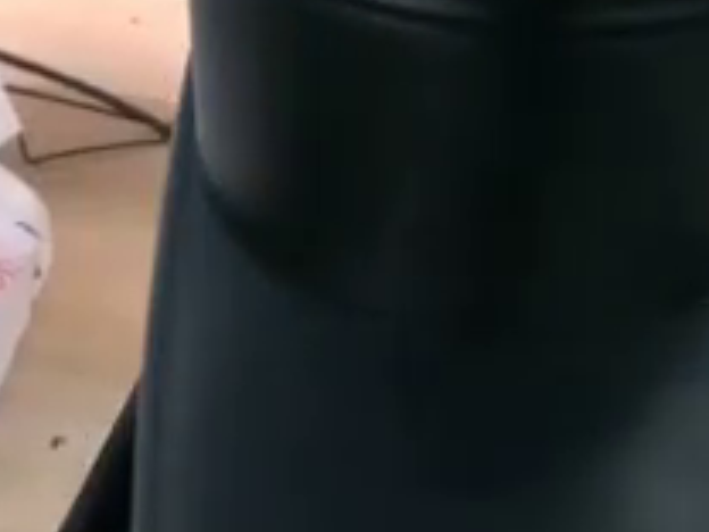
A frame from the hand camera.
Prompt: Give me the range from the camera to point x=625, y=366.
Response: 6.2 centimetres.

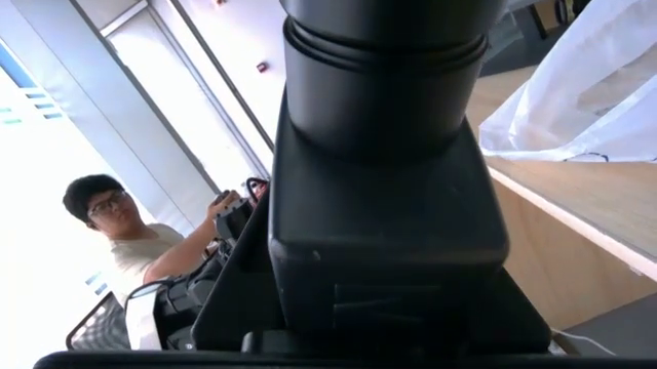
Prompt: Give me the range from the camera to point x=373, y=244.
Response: 5.3 centimetres.

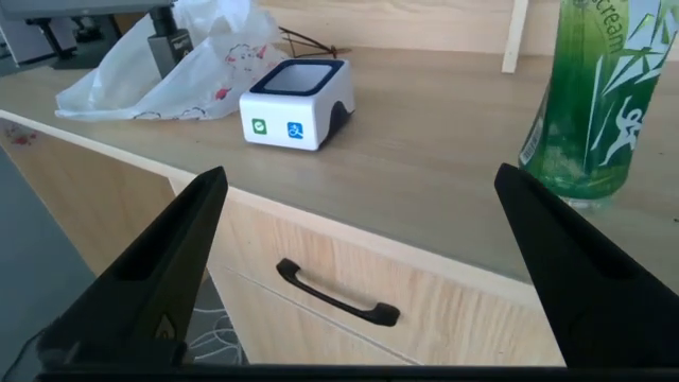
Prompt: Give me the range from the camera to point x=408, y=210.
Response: 27.9 centimetres.

